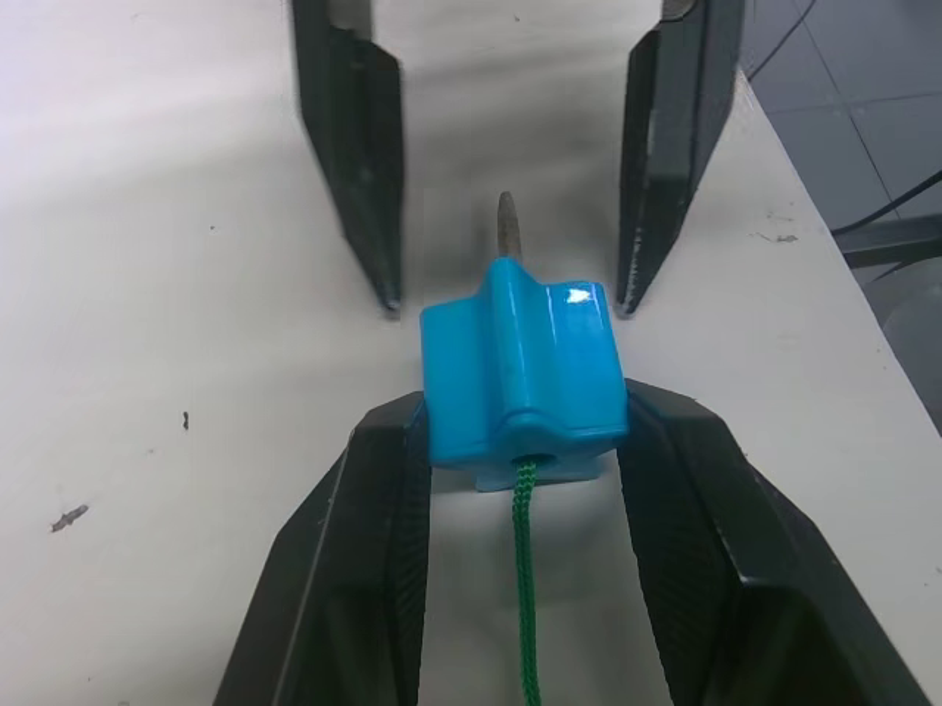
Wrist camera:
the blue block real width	30 mm
